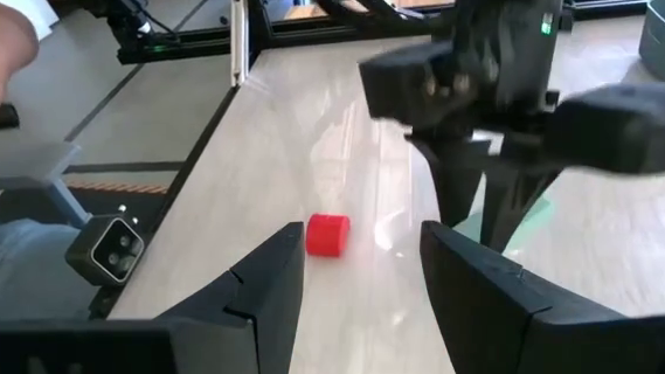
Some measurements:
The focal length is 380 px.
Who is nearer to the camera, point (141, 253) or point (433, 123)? point (433, 123)
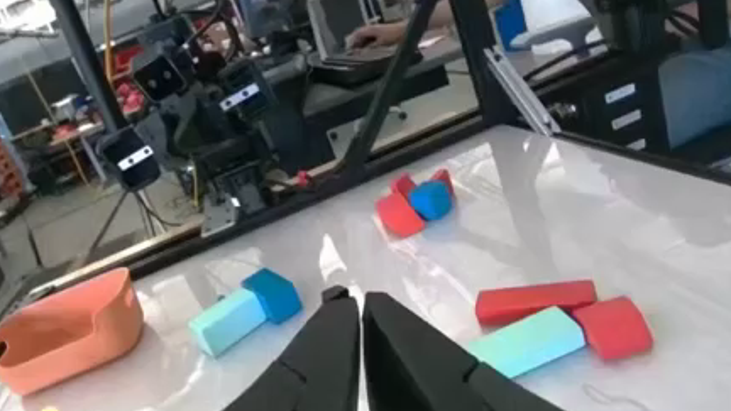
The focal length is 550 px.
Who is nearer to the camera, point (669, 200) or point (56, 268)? point (669, 200)
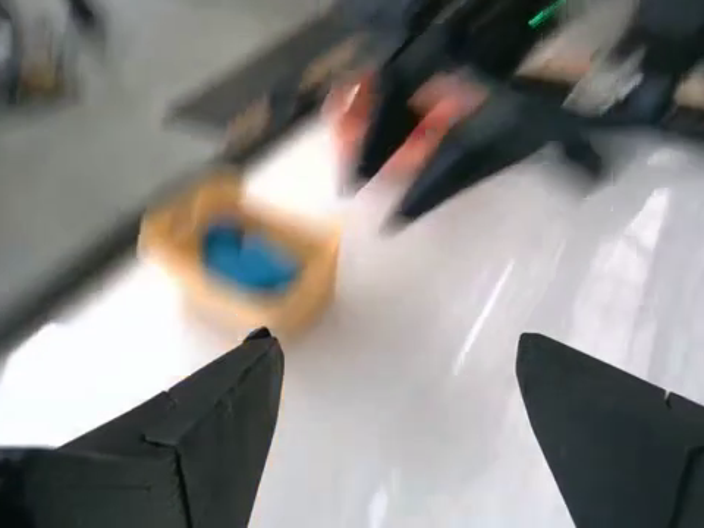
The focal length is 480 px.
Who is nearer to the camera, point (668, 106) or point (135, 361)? point (135, 361)
